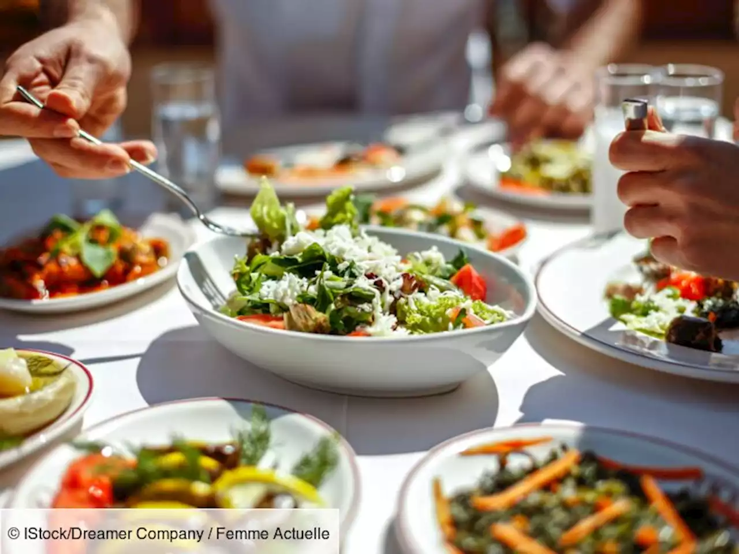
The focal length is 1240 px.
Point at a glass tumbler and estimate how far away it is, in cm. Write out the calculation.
Position in the image: (608, 130)
Endpoints: (598, 232), (627, 65)
Apparent span = sqrt((627 - 598)^2 + (232 - 65)^2) = 169 px
True span ≈ 13.6 cm
Depth = focal length * true span / apparent span = 1240 * 13.6 / 169 = 99.8 cm
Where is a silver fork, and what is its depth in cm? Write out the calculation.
Position in the image: (157, 179)
Endpoints: (19, 89), (252, 237)
Apparent span = sqrt((252 - 19)^2 + (237 - 89)^2) = 276 px
True span ≈ 19.3 cm
Depth = focal length * true span / apparent span = 1240 * 19.3 / 276 = 86.7 cm
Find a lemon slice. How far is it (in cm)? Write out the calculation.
Position in the image: (253, 476)
Endpoints: (213, 487), (318, 491)
Apparent span = sqrt((318 - 213)^2 + (491 - 487)^2) = 105 px
True span ≈ 5.2 cm
Depth = focal length * true span / apparent span = 1240 * 5.2 / 105 = 61.4 cm
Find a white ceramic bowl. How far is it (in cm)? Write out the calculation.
Position in the image: (361, 354)
Endpoints: (195, 316), (517, 337)
Apparent span = sqrt((517 - 195)^2 + (337 - 316)^2) = 323 px
True span ≈ 18.9 cm
Depth = focal length * true span / apparent span = 1240 * 18.9 / 323 = 72.6 cm
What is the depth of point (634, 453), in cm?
65.1
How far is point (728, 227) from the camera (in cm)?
72.6
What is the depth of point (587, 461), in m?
0.64
